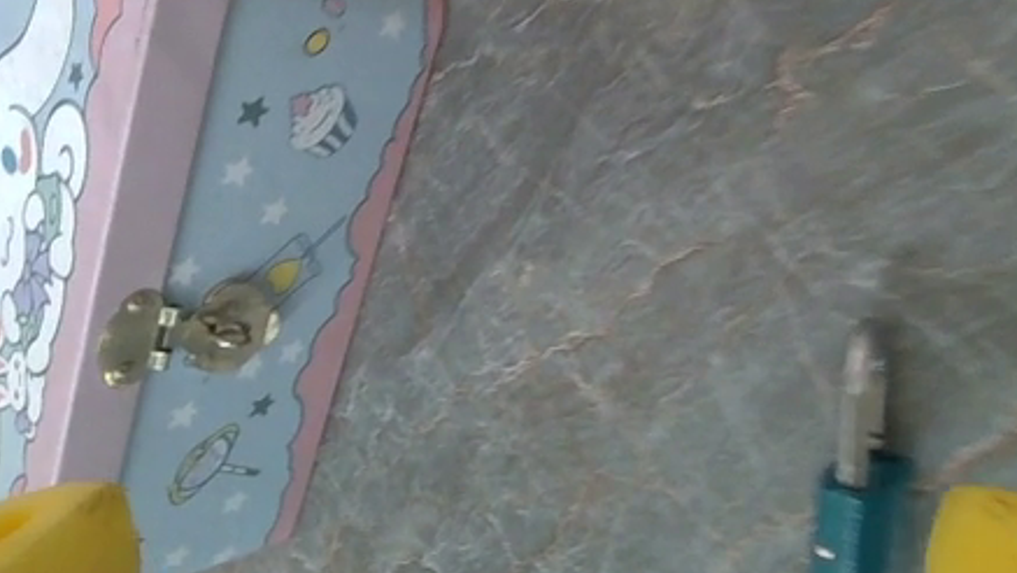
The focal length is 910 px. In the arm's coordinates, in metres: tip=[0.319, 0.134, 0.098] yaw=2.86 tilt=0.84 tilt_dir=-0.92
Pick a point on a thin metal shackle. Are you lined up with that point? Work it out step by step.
Thin metal shackle: at (862, 404)
Where the gripper would land if it went straight down: (831, 404)
Offset right in the picture ≈ 0.005 m
Offset up in the picture ≈ 0.000 m
Picture right, in the arm's axes = (cos(yaw), sin(yaw)) = (cos(2.86), sin(2.86)) = (-0.961, 0.278)
Picture up, in the arm's axes = (-sin(yaw), cos(yaw)) = (-0.278, -0.961)
Move = offset right · picture right + offset up · picture up = 0.005 · (-0.961, 0.278) + 0.000 · (-0.278, -0.961) = (-0.005, 0.001) m
Goal = tip + move = (0.319, 0.134) + (-0.005, 0.001) = (0.314, 0.135) m
Distance to move = √((-0.005)² + 0.001²) = 0.005 m
Lined up (within 0.02 m)? 0.005 < 0.02, so yes
